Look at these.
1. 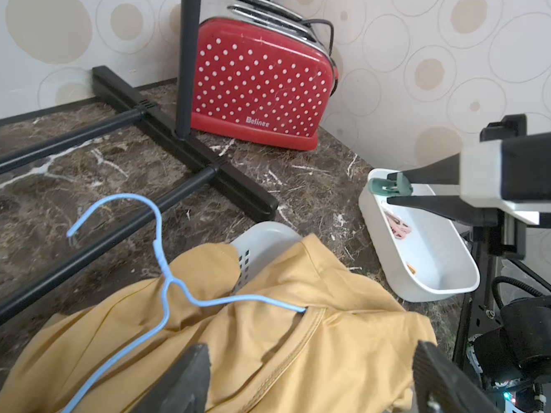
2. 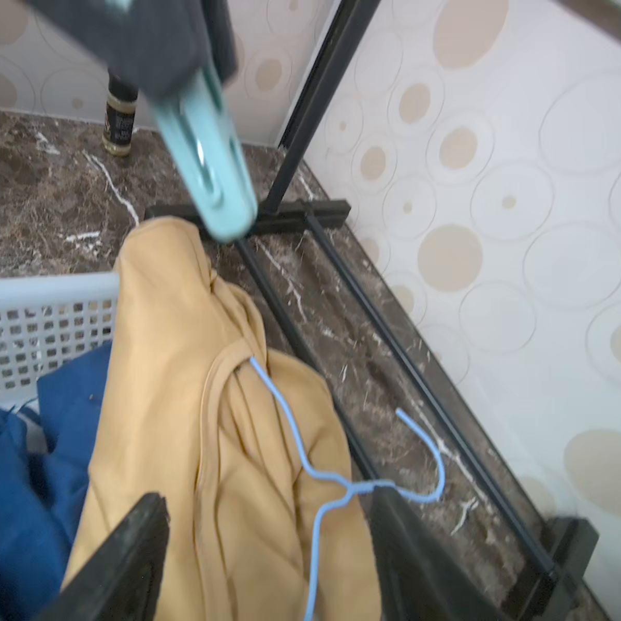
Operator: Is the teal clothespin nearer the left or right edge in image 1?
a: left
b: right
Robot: b
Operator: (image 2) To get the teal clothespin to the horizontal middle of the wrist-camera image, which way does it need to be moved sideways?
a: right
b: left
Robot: a
